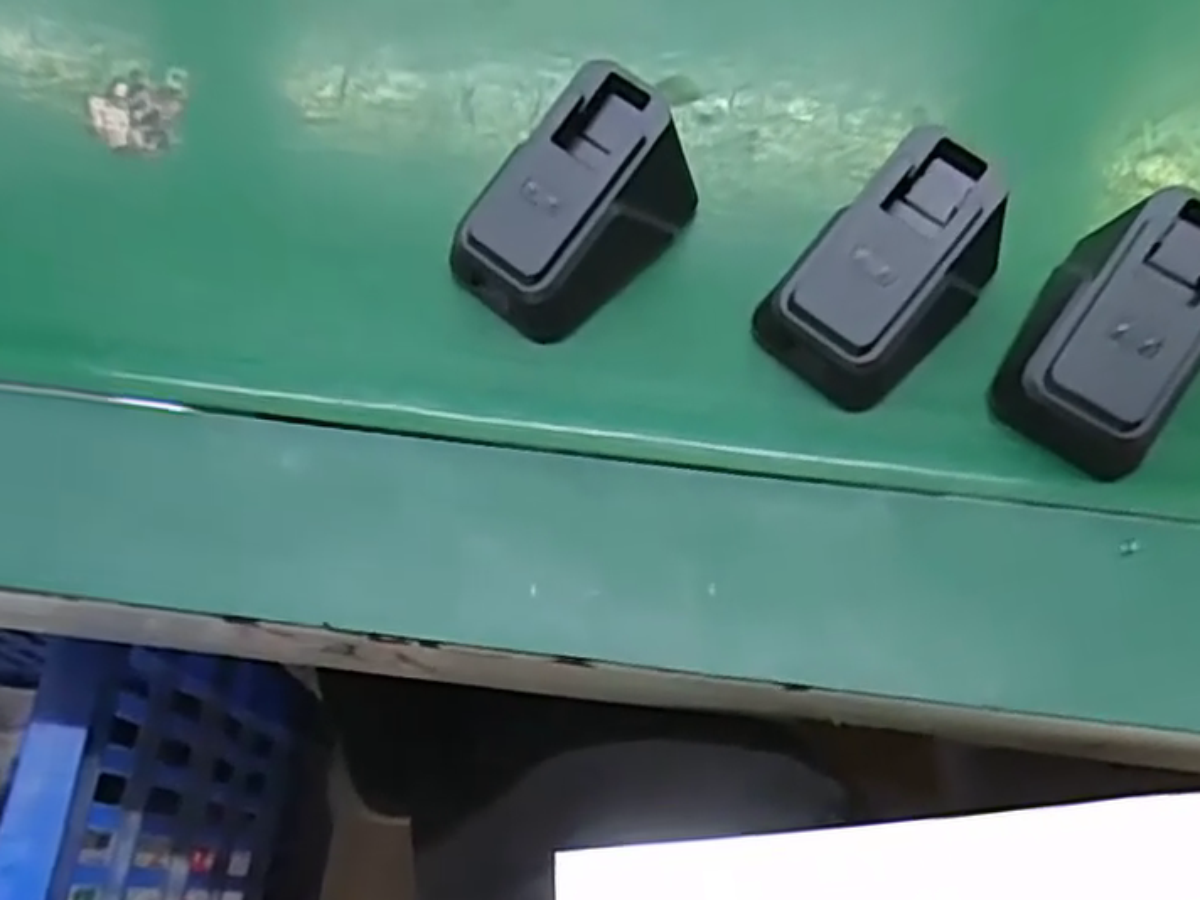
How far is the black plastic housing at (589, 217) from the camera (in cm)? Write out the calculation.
Endpoints: (666, 99), (495, 312)
Real span ≈ 7.4 cm
Span in pixels = √((666 - 495)² + (312 - 99)²) = 273 px
Focal length ≈ 1000 px
Depth = focal length × real span / span in pixels = 1000 × 7.4 / 273 = 27.1 cm
